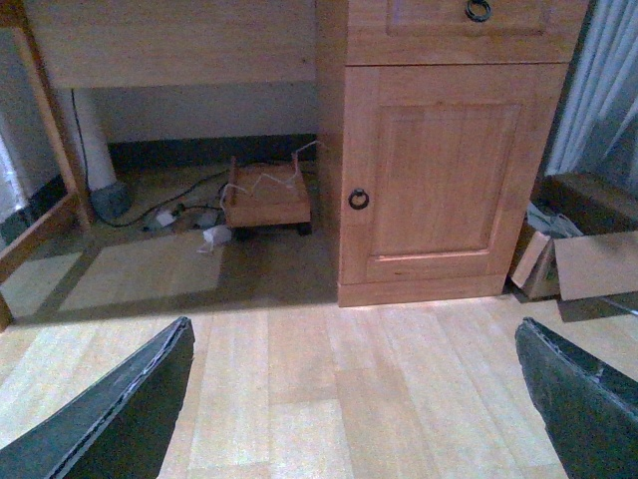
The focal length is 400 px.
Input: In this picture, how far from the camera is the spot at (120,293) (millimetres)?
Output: The spot at (120,293) sits about 1017 mm away.
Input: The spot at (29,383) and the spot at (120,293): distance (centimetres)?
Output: It's about 29.9 cm.
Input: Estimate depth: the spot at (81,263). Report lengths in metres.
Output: The depth is 1.144 m.
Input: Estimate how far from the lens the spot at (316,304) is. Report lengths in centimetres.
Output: Its depth is about 96.7 cm.
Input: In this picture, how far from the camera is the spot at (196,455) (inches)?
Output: That's 25.1 in.
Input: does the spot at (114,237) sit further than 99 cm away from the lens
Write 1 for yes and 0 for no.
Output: 1
